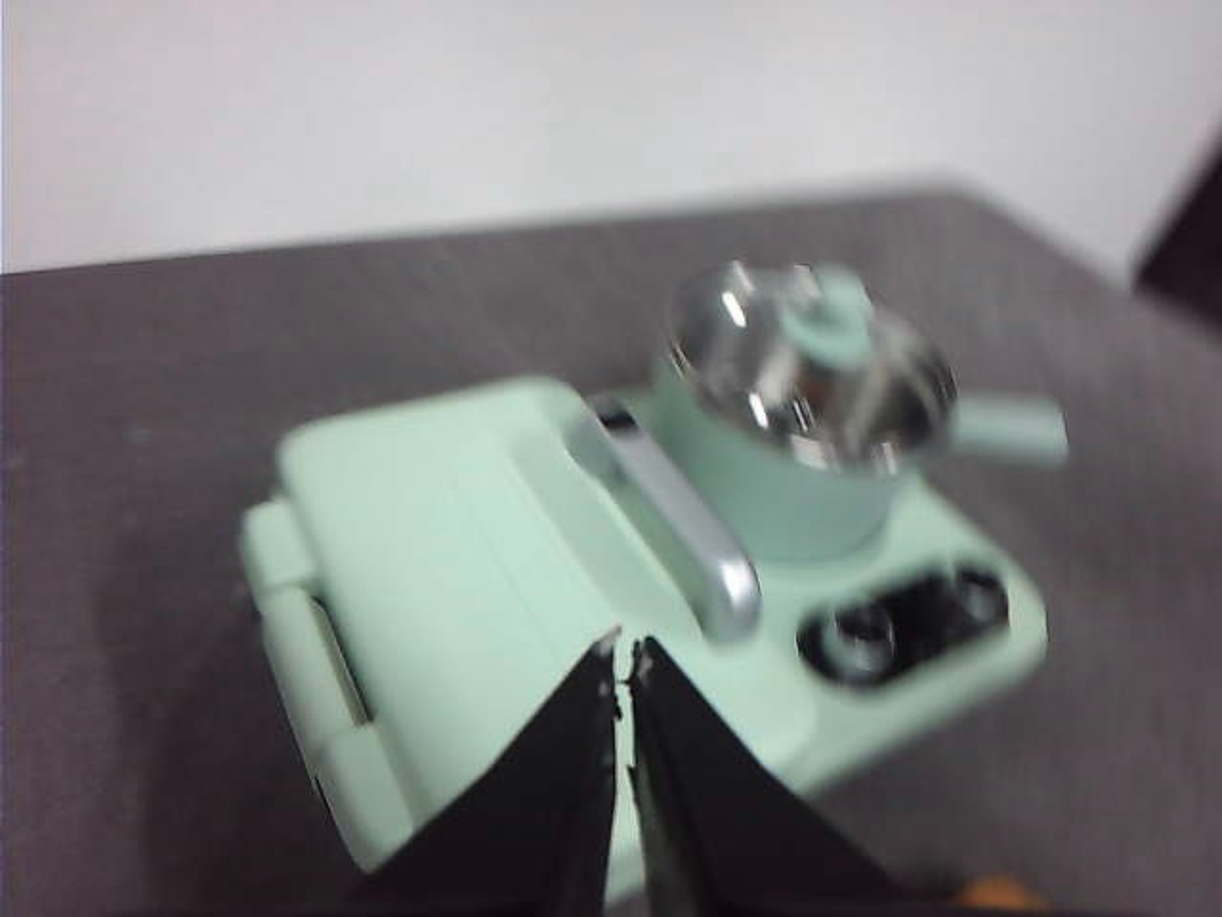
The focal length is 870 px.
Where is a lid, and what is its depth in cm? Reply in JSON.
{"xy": [842, 363], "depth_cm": 43.6}
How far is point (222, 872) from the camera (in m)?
0.358
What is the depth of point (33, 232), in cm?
60.1
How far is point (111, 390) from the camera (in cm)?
54.6
